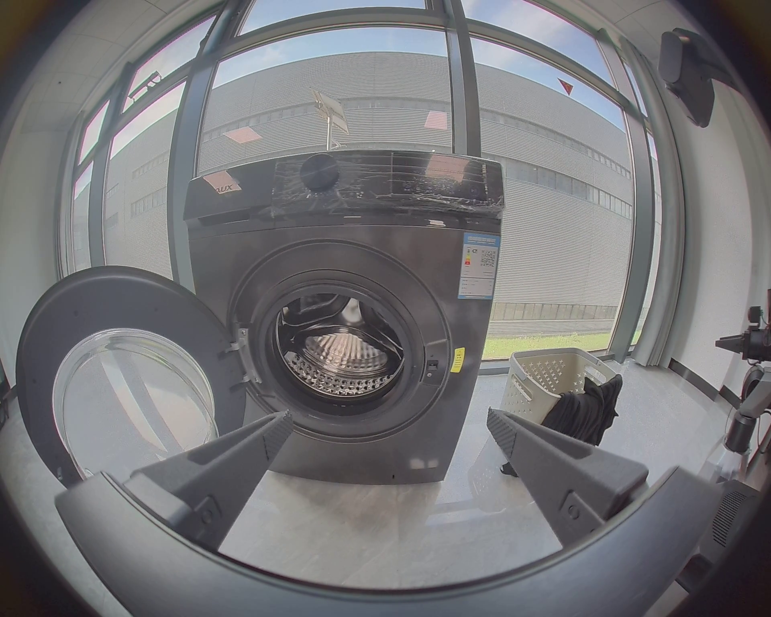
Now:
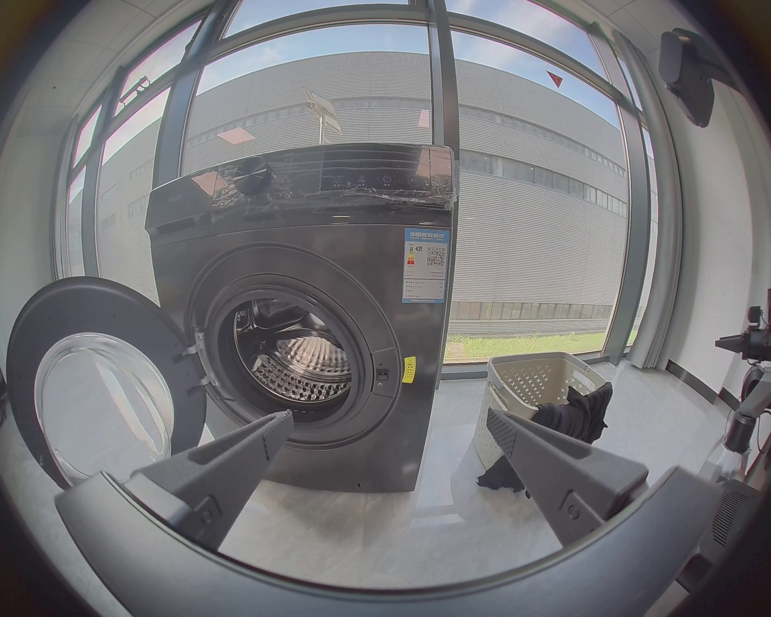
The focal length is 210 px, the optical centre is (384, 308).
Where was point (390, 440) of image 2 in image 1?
[431, 429]
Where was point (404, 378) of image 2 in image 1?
[452, 369]
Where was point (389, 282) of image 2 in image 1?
[448, 280]
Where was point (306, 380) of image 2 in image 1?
[338, 377]
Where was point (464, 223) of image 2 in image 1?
hidden
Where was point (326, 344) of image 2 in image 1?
[357, 341]
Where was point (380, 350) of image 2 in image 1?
[432, 343]
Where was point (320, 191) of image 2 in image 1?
[391, 193]
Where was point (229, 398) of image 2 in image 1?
[270, 395]
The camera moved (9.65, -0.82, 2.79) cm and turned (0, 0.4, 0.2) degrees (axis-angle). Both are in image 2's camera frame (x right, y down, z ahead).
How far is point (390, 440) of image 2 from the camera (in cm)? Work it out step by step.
Same point in image 1: (431, 429)
Lens distortion: too large to triangulate
Estimated depth ≈ 42.0 cm
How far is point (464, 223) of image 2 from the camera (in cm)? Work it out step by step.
Same point in image 1: hidden, so can't triangulate
Estimated depth ≈ 92.1 cm
